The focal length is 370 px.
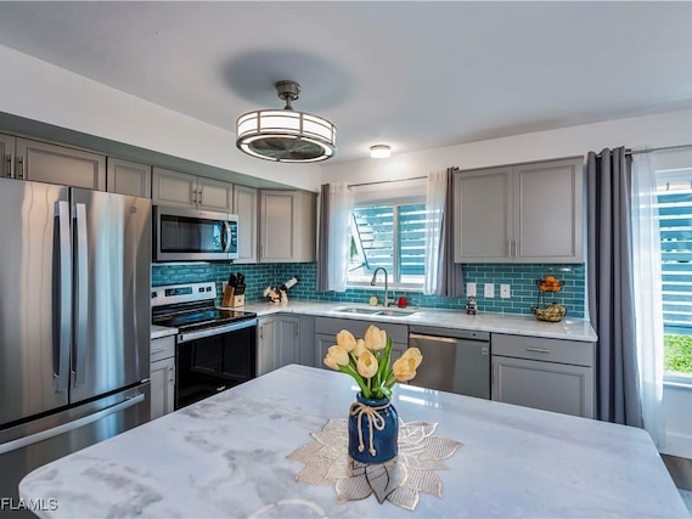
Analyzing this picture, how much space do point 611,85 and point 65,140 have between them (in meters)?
3.24

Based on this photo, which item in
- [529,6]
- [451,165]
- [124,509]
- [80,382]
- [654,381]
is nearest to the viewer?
[124,509]

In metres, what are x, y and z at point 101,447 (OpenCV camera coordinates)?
(-0.69, 0.53, 1.08)

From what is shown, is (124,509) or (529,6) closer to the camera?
(124,509)

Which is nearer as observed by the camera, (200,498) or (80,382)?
(200,498)

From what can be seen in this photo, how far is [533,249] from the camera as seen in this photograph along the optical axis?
2740 millimetres

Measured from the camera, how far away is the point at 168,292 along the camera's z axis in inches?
126

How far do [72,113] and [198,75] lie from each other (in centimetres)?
71

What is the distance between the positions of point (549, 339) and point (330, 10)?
7.52 ft

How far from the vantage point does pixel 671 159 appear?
8.32ft

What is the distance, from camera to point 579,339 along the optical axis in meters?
2.30

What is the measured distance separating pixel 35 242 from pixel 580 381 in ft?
10.2

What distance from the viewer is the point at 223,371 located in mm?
2954

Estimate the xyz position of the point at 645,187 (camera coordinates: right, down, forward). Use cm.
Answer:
(211, -51, 251)

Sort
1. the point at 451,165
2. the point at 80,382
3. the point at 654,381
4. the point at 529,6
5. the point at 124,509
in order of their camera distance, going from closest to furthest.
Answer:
the point at 124,509 < the point at 529,6 < the point at 80,382 < the point at 654,381 < the point at 451,165

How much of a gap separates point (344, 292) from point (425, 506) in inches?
127

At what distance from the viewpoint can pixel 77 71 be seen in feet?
6.81

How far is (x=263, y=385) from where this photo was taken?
1.57m

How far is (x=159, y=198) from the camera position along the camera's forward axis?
2.84 m

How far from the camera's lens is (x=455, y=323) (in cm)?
276

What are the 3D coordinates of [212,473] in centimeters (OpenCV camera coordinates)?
(-33, 53, 94)

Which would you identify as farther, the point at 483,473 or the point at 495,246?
the point at 495,246

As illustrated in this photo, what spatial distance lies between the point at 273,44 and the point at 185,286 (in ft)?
7.50
